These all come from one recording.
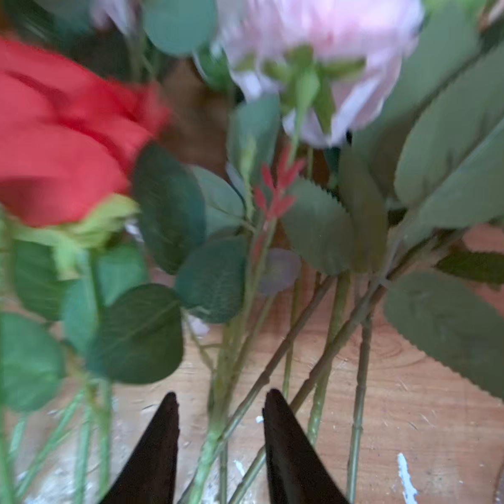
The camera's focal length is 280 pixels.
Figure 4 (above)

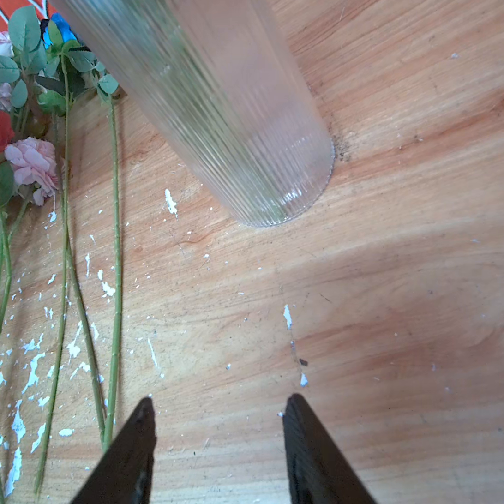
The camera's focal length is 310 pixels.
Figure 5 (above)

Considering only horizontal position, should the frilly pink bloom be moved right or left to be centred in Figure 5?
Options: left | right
right
